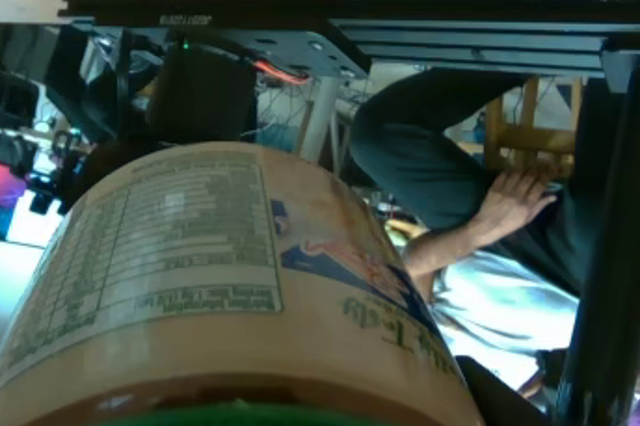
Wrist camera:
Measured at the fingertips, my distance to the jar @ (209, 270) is 1.1 in.
